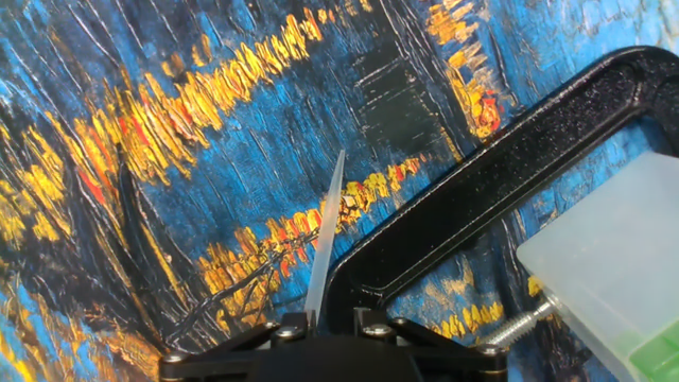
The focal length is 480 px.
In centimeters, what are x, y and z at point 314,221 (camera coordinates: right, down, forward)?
(-1.9, 2.3, 31.8)

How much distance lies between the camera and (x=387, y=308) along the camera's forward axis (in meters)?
0.347

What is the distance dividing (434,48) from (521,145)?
0.086 m

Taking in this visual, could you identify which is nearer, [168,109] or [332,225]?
[168,109]

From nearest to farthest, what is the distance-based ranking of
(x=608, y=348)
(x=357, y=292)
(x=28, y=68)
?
(x=608, y=348) < (x=28, y=68) < (x=357, y=292)

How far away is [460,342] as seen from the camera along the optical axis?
0.366 m

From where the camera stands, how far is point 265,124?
0.972 ft

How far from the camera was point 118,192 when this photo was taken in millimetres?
295

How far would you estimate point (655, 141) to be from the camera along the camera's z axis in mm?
329

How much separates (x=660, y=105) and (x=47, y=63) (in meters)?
0.377

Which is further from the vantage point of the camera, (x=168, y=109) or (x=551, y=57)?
(x=551, y=57)

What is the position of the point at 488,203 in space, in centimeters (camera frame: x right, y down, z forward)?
(9.8, 1.1, 32.4)

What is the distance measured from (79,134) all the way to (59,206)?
47 millimetres

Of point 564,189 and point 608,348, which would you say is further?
point 564,189

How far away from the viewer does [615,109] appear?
0.315 meters

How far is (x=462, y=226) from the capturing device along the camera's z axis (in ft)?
1.067

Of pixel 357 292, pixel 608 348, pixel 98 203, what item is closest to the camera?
pixel 608 348

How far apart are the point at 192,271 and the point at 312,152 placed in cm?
11.2

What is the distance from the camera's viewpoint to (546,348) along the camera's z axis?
0.376 meters

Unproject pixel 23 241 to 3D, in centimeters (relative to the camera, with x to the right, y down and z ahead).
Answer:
(-19.7, 3.4, 29.7)

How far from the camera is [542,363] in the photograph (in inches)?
14.95

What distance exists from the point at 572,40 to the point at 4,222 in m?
0.371

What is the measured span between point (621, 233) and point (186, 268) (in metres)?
0.274
